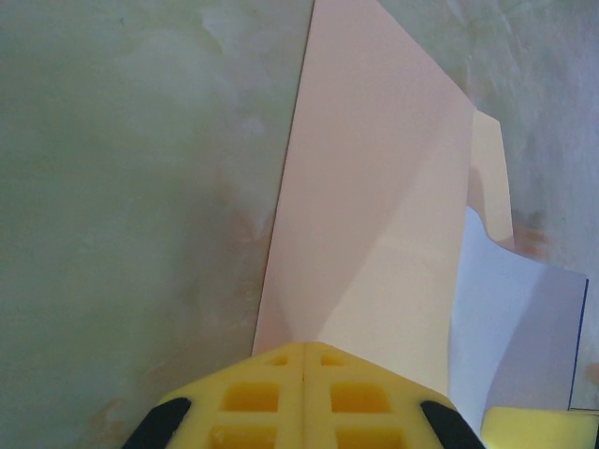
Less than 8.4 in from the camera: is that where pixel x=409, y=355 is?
yes
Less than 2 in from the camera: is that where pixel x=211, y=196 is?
no
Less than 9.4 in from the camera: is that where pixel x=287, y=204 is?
yes
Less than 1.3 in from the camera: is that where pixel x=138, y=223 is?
no
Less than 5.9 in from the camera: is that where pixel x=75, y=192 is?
yes
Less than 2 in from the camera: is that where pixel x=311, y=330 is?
no
